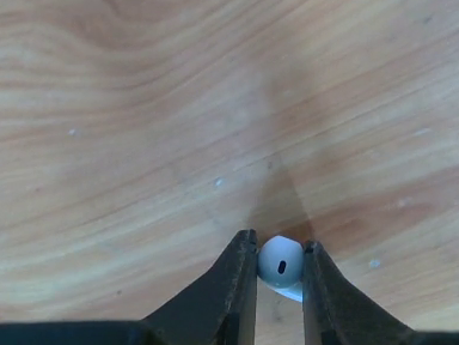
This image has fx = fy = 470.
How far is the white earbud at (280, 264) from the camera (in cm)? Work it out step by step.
Real size ≈ 1.7 cm
Edge pixels: (279, 293), (281, 237)
Size in pixels = √((281 − 279)² + (293 − 237)²) = 56 px
Distance from the camera = focal length × real size ÷ size in pixels = 470 × 1.7 ÷ 56 = 14.3 cm
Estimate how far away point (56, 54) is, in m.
0.140
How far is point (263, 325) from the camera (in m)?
0.164
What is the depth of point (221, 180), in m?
0.148
